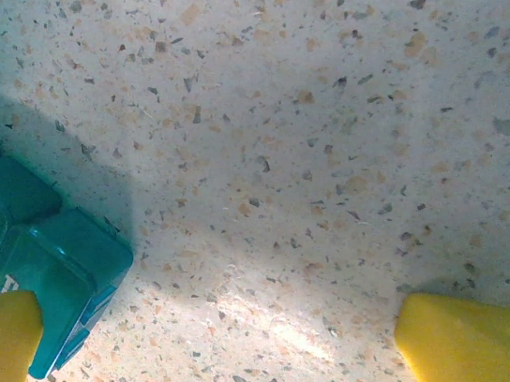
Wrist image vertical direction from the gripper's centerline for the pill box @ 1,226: Up.
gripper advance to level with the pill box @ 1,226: 11mm.
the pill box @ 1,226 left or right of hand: Left.
